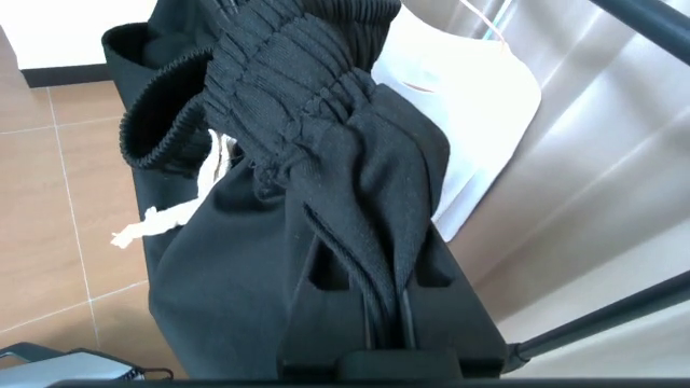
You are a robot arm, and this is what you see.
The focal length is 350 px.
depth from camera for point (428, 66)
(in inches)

18.5 inches.

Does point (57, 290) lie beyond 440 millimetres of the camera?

Yes.

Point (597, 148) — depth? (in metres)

0.494 metres.

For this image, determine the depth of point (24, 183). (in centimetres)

117.2 centimetres.

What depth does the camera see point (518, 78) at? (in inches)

18.7 inches.

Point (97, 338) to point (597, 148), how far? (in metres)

1.266 metres.

